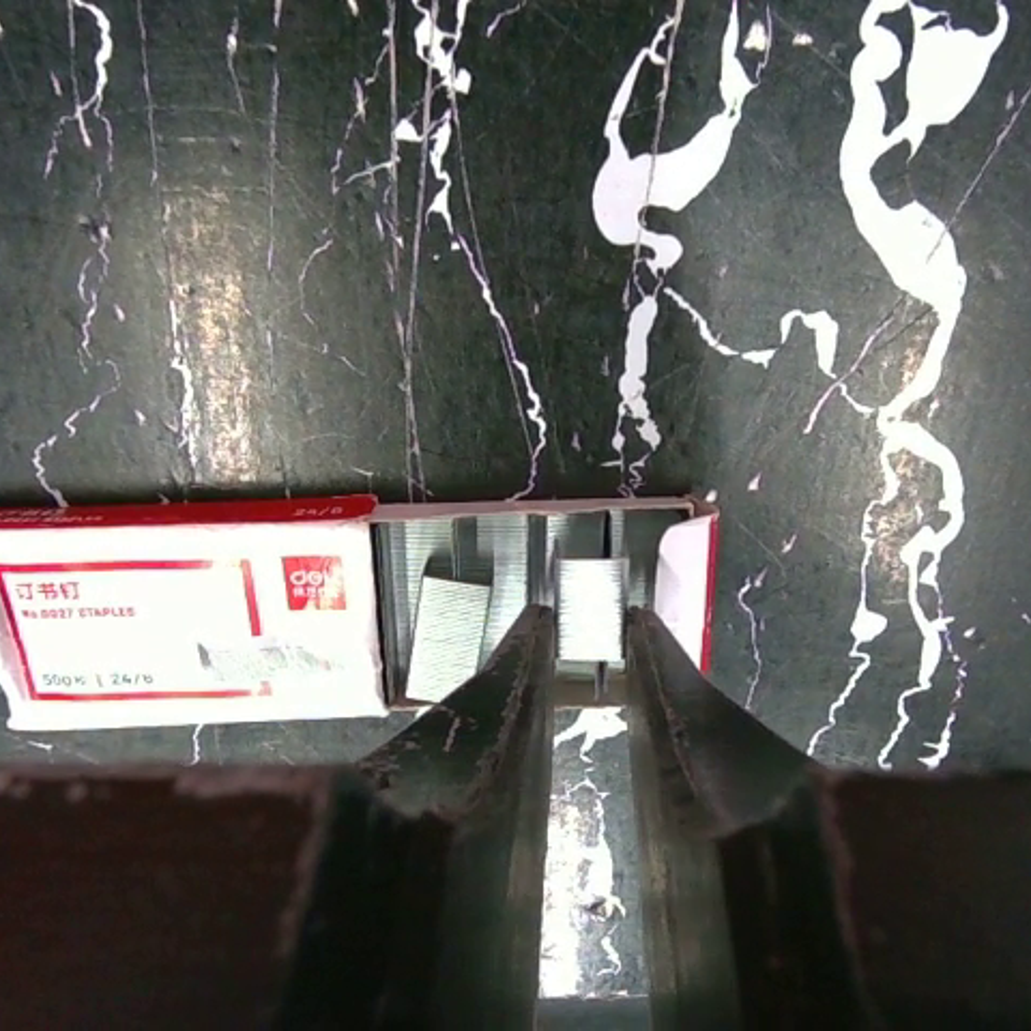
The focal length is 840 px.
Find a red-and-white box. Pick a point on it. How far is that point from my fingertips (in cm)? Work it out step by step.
Where the fingertips would meet: at (593, 634), depth ≈ 14.9 cm
Red-and-white box: at (200, 611), depth ≈ 14.3 cm
Forward = object depth - fingertip depth = 14.3 - 14.9 = -0.6 cm
Right of the fingertips ≈ -6.7 cm
Down from the fingertips ≈ -0.5 cm
Straight-line distance = √(forward² + right² + down²) = √((-0.6)² + (-6.7)² + (-0.5)²) = 6.7 cm
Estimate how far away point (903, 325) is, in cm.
14.5
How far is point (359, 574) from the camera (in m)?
0.143
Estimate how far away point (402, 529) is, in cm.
14.8
